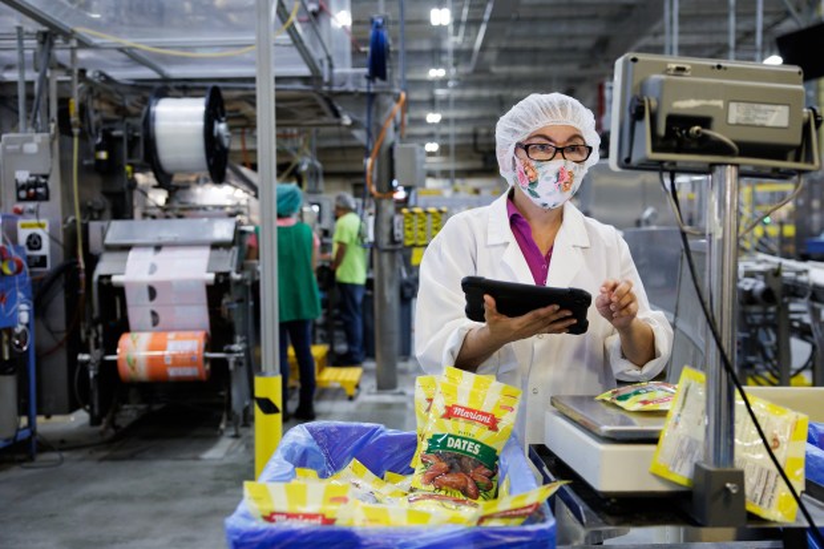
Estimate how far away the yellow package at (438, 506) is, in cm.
115.4
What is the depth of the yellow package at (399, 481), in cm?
134.7
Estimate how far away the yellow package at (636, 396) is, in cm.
121.8
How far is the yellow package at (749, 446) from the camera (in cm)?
95.5
